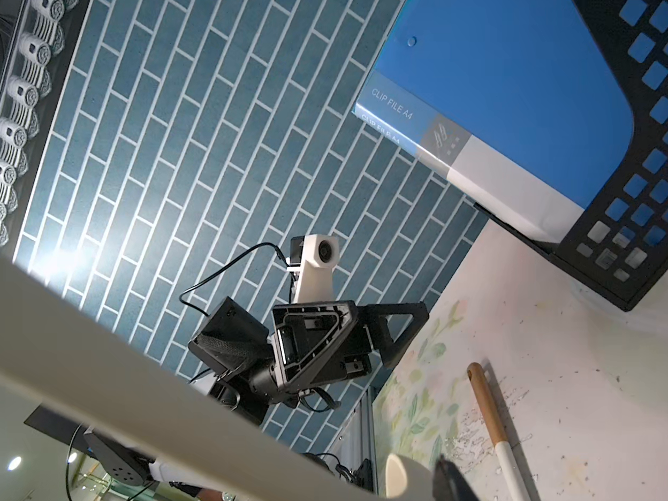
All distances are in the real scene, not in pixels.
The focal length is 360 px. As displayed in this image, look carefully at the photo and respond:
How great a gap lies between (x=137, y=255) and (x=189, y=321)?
0.564 ft

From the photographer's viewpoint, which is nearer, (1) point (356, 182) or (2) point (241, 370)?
(2) point (241, 370)

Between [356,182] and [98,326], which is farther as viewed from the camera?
[356,182]

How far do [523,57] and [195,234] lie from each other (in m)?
0.661

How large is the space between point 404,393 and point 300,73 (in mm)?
592

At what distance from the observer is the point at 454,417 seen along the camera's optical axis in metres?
0.468

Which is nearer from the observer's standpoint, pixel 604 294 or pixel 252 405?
pixel 604 294

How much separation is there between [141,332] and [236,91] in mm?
538

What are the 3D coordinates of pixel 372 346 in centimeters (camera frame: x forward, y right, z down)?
(32.6, 3.6, 8.3)

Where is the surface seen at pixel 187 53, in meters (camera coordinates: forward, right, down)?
(0.708, -0.270, -0.339)

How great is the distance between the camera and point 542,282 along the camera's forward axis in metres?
0.436

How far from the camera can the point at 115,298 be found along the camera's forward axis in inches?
32.35

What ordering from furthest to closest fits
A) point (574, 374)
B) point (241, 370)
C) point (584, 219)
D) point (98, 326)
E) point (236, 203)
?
point (236, 203) → point (241, 370) → point (574, 374) → point (584, 219) → point (98, 326)

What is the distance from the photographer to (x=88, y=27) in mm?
704

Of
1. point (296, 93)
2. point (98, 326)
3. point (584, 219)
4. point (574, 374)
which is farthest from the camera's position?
point (296, 93)

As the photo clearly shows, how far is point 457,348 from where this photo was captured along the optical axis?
54.6 cm

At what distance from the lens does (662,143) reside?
26.8 centimetres

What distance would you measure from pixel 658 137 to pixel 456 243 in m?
0.497

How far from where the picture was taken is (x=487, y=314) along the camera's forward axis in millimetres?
516

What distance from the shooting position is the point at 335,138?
0.730 meters

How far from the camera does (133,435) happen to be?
1.85 inches

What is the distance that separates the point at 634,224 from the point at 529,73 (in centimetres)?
15.3

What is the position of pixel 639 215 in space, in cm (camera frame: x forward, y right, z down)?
(28.5, 25.1, -2.7)
